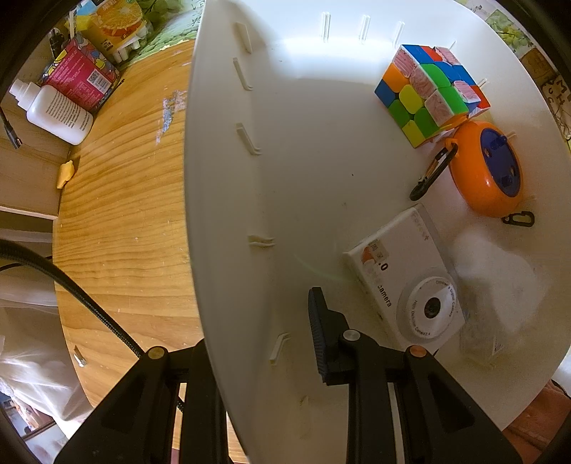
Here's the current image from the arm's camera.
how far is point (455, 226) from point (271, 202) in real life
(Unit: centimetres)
That's roughly 31.6 cm.
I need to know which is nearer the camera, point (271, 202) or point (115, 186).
Point (271, 202) sits closer.
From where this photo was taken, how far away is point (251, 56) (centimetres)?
It's roughly 35.6 cm from the lens.
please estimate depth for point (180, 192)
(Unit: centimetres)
The camera is 36.6 cm from point (180, 192).
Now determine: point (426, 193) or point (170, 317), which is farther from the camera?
Farther: point (170, 317)
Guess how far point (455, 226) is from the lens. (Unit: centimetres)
Estimated at 29.3 cm.
